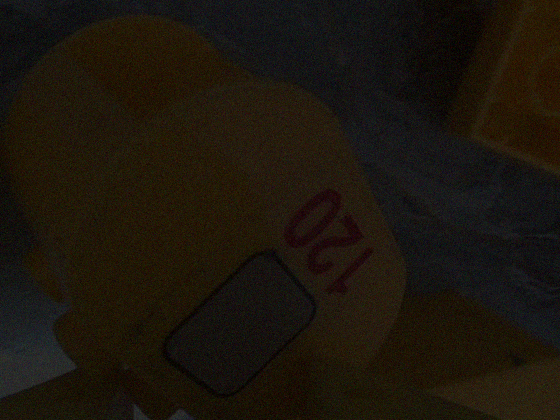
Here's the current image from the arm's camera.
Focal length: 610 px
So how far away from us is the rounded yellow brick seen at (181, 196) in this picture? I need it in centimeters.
7.0 cm
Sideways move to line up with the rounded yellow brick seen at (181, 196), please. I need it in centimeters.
left by 0.4 cm
